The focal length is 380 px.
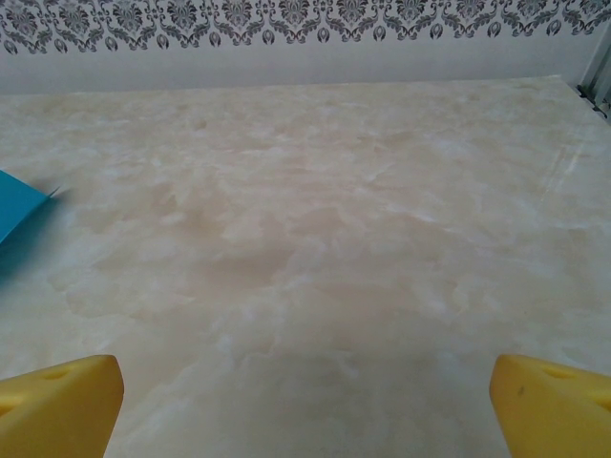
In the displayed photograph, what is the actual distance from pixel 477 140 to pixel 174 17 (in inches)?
13.19

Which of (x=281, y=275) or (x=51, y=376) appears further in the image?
(x=281, y=275)

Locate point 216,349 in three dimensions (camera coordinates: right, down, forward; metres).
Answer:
(-0.047, 0.061, 0.196)

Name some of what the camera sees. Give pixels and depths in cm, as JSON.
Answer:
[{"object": "paper plane", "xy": [17, 218], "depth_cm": 24.5}]

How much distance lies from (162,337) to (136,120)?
0.850 feet

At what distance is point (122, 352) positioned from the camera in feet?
0.647

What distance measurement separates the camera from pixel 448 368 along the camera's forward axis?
18.3 centimetres

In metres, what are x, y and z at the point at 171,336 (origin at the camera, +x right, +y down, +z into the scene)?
(-0.073, 0.056, 0.203)

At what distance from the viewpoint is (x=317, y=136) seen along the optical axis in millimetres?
337

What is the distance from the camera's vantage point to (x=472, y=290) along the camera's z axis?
0.214 m

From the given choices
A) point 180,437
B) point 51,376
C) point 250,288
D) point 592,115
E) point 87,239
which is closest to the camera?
point 51,376

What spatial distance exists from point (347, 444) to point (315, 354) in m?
0.044

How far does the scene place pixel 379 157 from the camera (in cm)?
31.0

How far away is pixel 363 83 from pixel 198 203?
24.0cm

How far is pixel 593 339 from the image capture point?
0.190m

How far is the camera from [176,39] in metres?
0.412

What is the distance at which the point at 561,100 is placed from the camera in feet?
1.194

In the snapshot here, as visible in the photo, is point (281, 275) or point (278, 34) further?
point (278, 34)
